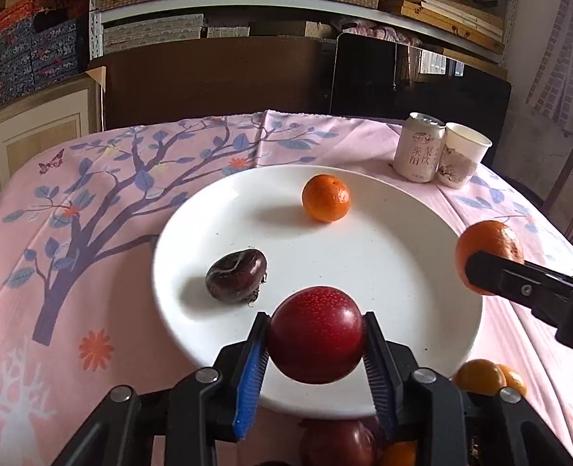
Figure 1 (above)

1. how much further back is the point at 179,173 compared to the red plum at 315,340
260mm
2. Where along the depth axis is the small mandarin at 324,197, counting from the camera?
264mm
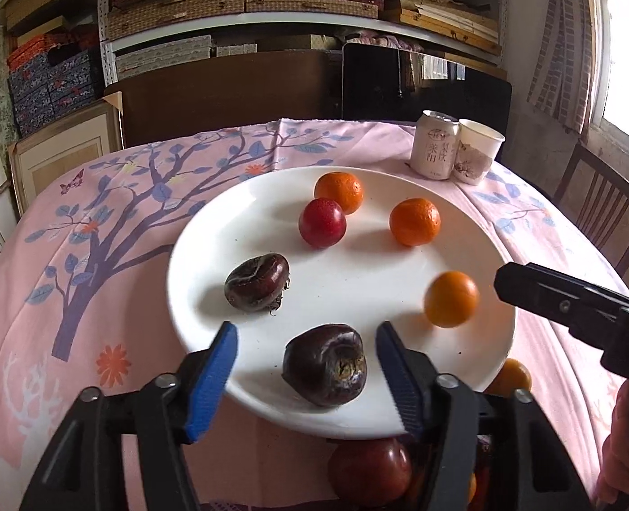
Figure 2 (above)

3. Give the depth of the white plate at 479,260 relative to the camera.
204mm
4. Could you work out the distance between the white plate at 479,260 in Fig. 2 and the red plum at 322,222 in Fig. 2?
138mm
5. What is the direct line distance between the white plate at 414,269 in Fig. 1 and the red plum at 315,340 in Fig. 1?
178mm
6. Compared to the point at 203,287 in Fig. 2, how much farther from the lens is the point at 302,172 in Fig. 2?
95mm
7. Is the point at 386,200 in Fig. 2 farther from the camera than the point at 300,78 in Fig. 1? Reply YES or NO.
NO
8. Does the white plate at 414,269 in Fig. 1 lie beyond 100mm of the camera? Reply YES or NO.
YES
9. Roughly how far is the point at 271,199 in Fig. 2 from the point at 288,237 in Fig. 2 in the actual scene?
47mm
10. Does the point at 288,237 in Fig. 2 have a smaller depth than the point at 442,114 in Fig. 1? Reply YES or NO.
YES
